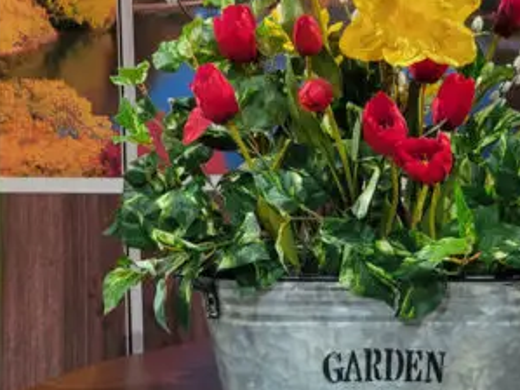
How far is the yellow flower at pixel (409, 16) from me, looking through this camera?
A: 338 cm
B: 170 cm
B
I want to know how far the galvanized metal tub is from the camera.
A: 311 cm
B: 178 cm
B
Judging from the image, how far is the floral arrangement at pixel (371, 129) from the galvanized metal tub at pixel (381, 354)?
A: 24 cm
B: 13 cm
A
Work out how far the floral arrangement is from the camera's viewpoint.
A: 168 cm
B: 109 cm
A
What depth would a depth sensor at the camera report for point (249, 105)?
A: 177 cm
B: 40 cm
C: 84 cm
A
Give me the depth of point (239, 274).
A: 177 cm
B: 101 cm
A
